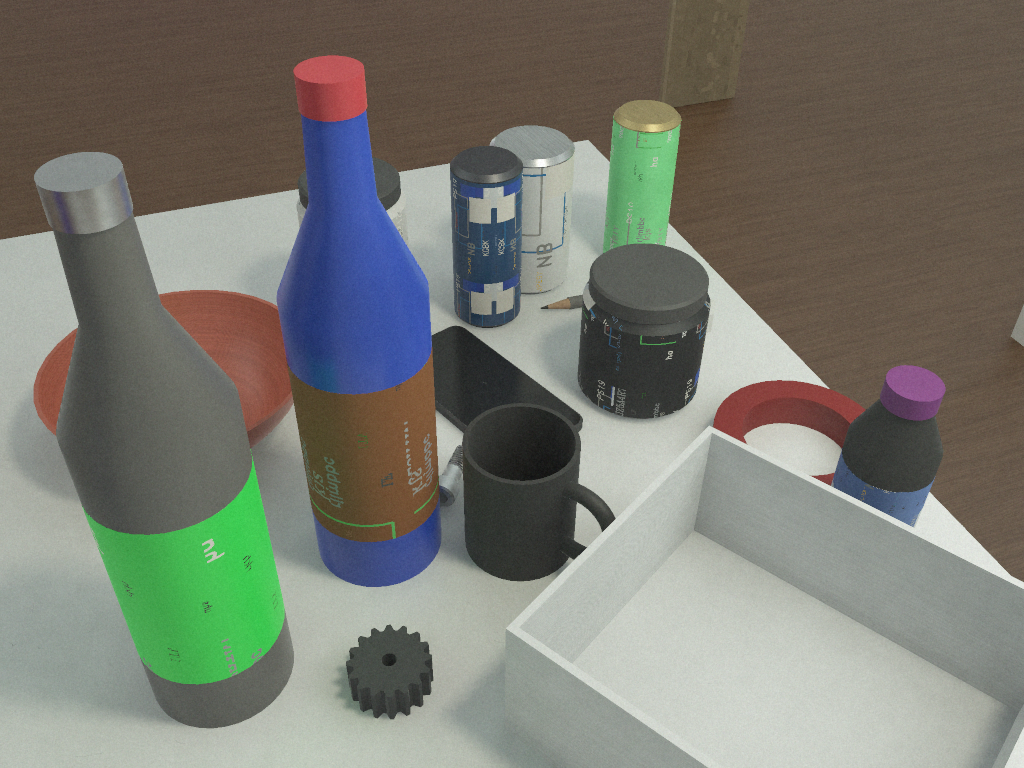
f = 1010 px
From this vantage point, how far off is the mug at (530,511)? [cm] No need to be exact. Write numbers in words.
Fifty-six centimetres
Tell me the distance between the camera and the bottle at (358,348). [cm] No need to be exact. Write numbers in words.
Forty-eight centimetres
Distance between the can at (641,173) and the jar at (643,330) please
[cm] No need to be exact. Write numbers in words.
Nineteen centimetres
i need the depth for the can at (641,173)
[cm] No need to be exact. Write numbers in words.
Seventy-nine centimetres
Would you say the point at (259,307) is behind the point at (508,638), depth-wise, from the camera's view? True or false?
True
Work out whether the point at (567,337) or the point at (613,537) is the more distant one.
The point at (567,337)
